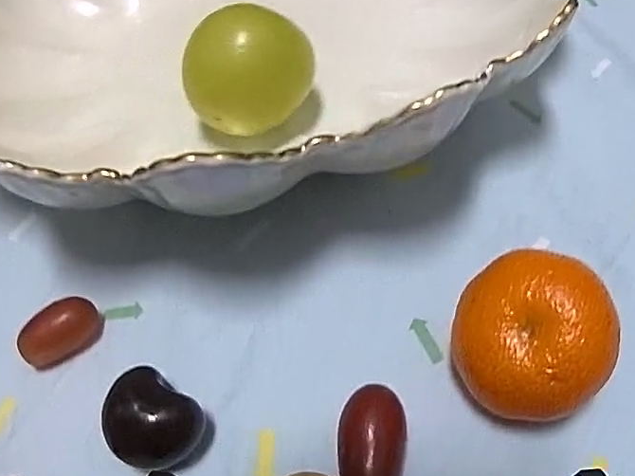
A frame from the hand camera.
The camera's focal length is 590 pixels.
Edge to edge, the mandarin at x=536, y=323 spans 5 cm.
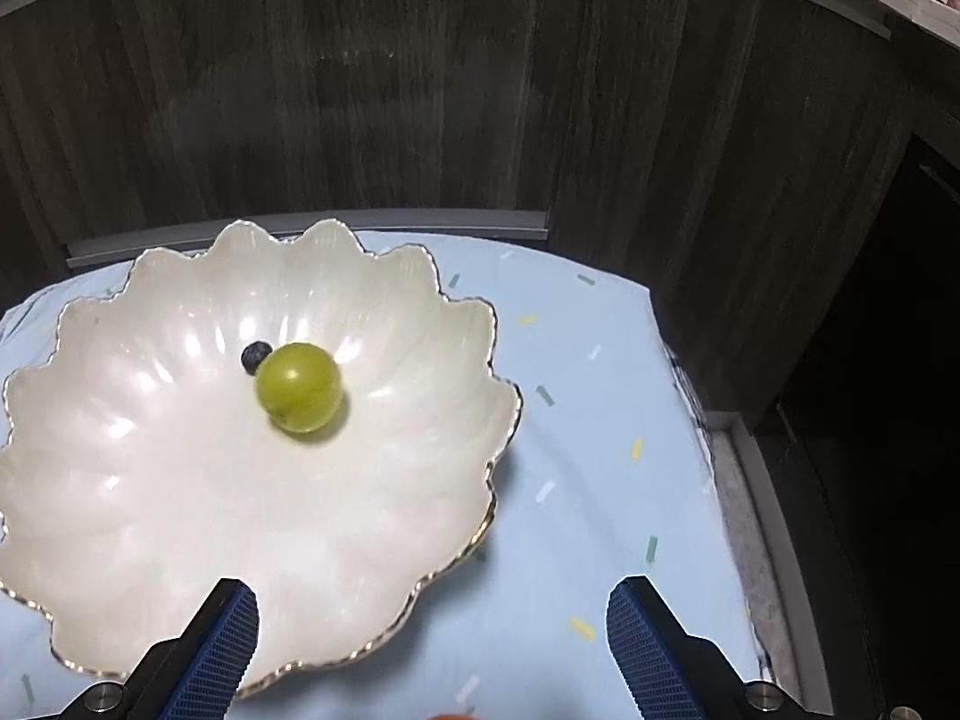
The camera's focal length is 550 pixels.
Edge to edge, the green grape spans 4 cm.
